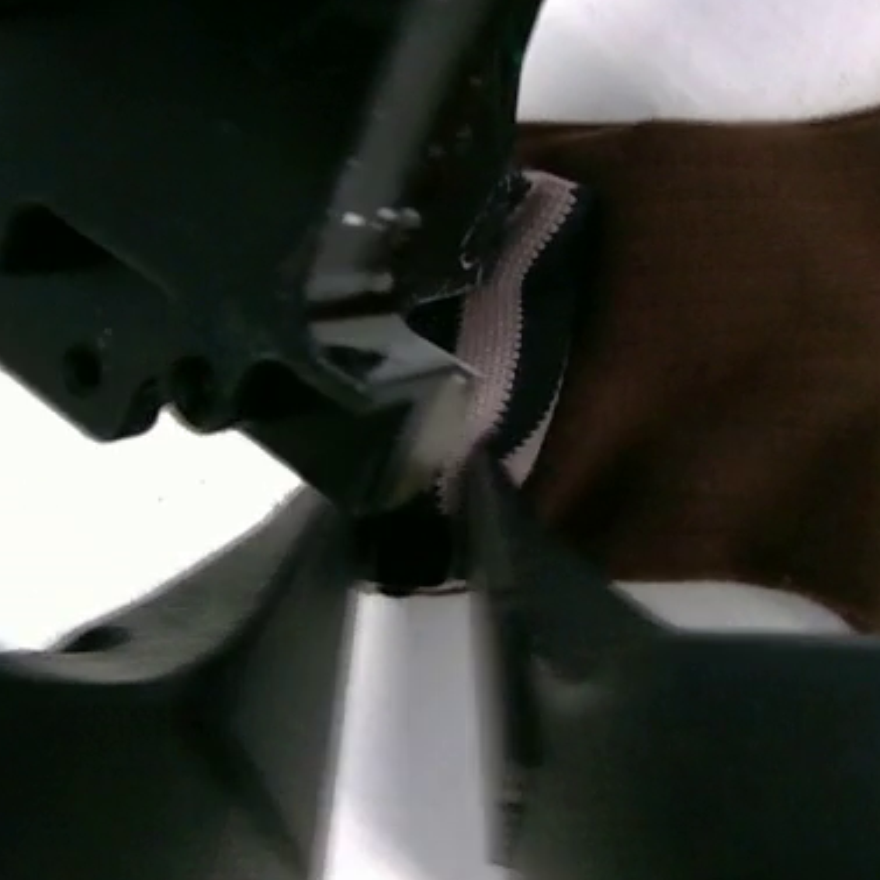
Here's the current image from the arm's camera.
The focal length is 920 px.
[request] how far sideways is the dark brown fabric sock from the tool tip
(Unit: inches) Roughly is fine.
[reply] 3 inches to the right
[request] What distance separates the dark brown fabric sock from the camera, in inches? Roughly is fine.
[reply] 6 inches
